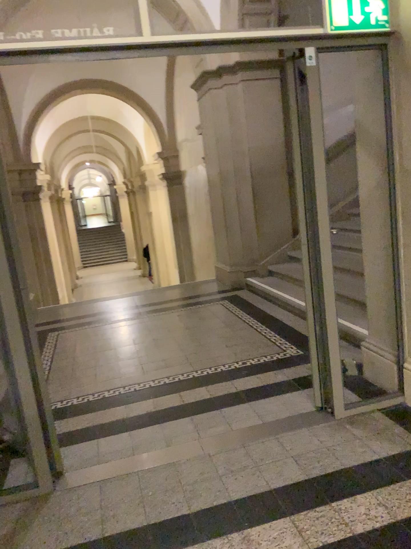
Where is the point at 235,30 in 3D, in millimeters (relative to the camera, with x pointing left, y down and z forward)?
(-156, -1202, 2299)

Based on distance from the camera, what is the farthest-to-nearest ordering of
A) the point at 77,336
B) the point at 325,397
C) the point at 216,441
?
the point at 77,336
the point at 325,397
the point at 216,441

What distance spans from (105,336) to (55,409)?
5.36ft

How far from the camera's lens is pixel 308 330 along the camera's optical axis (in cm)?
280

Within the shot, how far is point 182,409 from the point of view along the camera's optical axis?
3.08 metres

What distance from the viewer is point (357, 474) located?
2.19 metres

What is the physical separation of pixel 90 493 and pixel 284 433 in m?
1.12

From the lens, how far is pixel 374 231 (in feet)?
9.52

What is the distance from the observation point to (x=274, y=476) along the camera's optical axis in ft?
7.40

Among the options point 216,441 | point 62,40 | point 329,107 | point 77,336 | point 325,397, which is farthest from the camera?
point 77,336

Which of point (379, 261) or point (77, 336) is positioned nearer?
point (379, 261)

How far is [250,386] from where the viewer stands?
3.33 meters

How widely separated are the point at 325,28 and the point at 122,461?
8.52 feet

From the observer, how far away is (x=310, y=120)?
2.48 meters

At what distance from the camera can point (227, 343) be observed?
14.1ft

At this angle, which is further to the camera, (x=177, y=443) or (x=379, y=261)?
(x=379, y=261)

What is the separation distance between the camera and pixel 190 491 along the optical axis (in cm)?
222

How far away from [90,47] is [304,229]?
1500mm

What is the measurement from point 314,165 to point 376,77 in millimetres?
585

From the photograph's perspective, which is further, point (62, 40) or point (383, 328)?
point (383, 328)

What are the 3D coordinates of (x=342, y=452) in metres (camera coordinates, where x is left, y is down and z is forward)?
(-0.72, 0.96, 2.38)

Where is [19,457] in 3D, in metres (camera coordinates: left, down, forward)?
(1.01, 1.03, 2.49)

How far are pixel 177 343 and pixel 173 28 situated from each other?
9.58 ft
